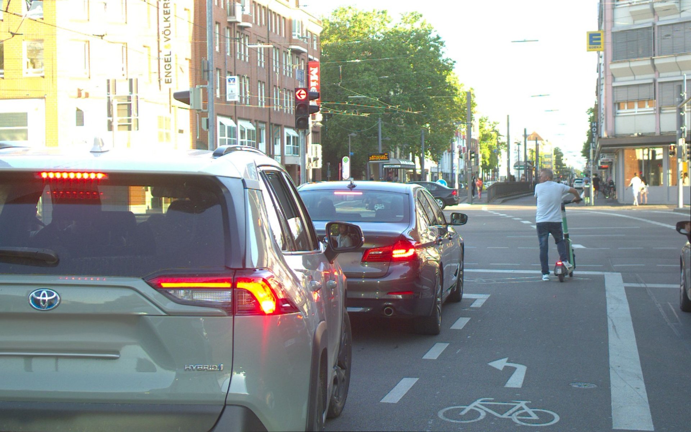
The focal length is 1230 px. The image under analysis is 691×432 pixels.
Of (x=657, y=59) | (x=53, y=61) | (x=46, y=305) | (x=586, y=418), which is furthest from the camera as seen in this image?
(x=53, y=61)

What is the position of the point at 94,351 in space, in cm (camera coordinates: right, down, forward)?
(-86, 48, 426)

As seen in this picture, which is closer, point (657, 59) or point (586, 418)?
point (586, 418)

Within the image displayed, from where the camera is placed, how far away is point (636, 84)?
6827 cm

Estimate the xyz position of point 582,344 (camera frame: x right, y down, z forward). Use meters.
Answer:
(2.24, 1.24, 11.56)

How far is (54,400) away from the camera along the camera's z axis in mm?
4275

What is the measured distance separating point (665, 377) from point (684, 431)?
2168 millimetres

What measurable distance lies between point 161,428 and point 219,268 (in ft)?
1.93

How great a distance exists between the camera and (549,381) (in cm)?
956

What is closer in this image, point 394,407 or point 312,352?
point 312,352

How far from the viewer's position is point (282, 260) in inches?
188

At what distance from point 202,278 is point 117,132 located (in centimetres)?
6788

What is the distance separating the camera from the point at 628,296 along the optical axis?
1600 cm

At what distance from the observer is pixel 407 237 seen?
11100 millimetres

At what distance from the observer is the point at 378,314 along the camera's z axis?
10.9 m

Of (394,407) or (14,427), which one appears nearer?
(14,427)

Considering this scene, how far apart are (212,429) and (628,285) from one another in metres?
14.0

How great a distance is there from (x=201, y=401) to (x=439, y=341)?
763 centimetres

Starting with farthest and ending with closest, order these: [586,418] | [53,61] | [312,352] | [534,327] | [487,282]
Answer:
[53,61], [487,282], [534,327], [586,418], [312,352]

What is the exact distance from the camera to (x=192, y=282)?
170 inches

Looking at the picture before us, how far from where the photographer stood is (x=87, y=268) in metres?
4.32

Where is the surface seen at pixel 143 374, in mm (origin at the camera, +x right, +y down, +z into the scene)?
(-691, 560, 4277)

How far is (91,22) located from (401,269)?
62.3m
